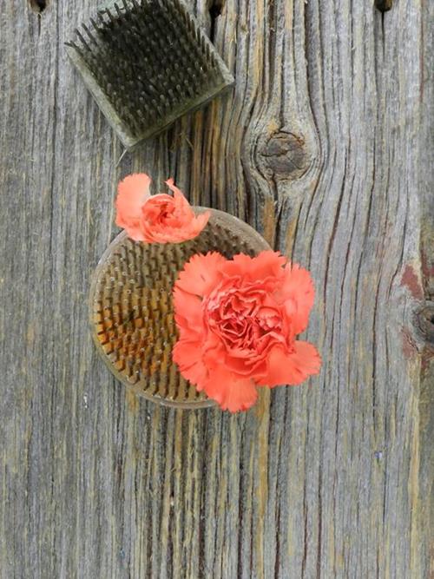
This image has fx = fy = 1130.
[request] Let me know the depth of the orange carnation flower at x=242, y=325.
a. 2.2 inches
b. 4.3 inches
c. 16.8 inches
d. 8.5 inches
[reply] c
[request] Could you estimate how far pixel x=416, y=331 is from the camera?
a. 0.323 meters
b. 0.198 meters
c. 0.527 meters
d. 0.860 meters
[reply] c
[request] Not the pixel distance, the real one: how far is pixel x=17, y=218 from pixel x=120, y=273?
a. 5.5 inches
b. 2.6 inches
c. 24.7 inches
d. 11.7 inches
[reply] b
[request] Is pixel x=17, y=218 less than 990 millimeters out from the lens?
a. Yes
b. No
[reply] a
